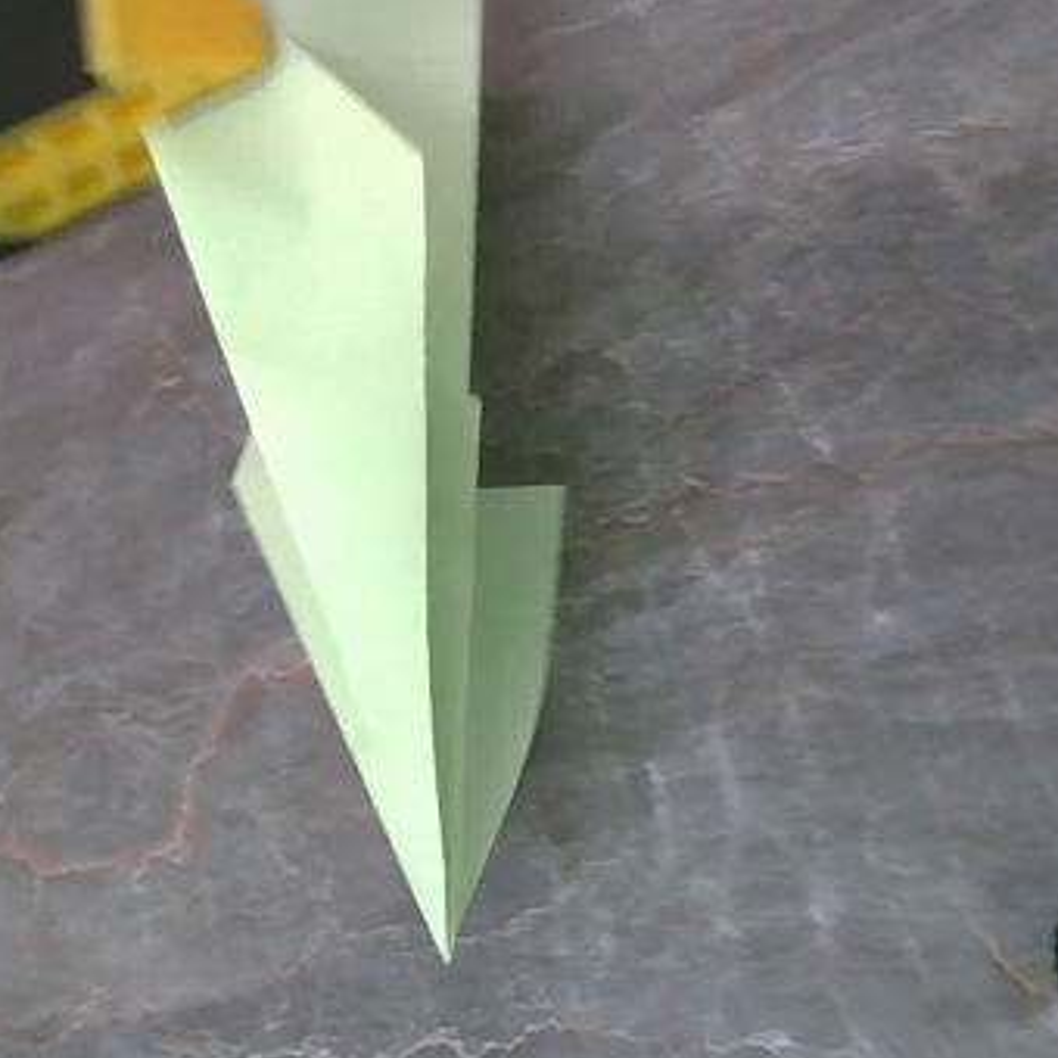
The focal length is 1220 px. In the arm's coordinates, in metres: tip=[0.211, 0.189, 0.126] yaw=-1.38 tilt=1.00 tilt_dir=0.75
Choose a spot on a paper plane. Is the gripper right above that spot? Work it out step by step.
Paper plane: at (371, 406)
Spot straight below the gripper: (980, 868)
Offset right in the picture: about -0.077 m
Offset up in the picture: about 0.075 m
Picture right, in the arm's axes = (cos(yaw), sin(yaw)) = (cos(-1.38), sin(-1.38)) = (0.190, -0.982)
Picture up, in the arm's axes = (-sin(yaw), cos(yaw)) = (0.982, 0.190)
Move = offset right * picture right + offset up * picture up = -0.077 * (0.190, -0.982) + 0.075 * (0.982, 0.190) = (0.059, 0.090) m
Goal = tip + move = (0.211, 0.189) + (0.059, 0.090) = (0.270, 0.279) m
Length of the move = sqrt(0.059^2 + 0.090^2) = 0.108 m
Lined up (within 0.02 m)? 0.108 >= 0.02, so no
